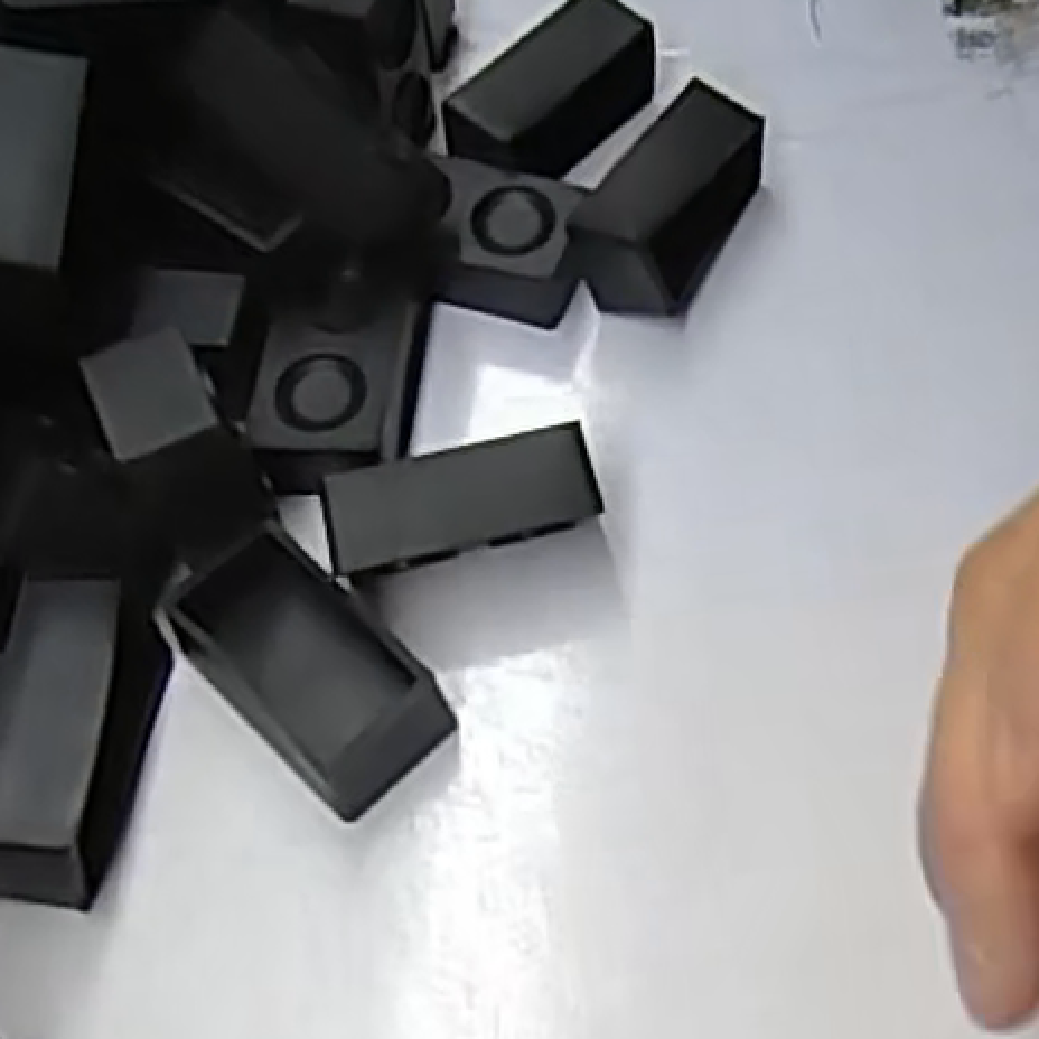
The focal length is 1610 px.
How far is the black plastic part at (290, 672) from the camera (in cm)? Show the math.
Opposite edges: (206, 560), (410, 773)
Physical span ≈ 4.6 cm
Span in the image = √((410 - 206)² + (773 - 560)²) = 295 px
Depth = focal length × physical span / span in the image = 1610 × 4.6 / 295 = 25.1 cm
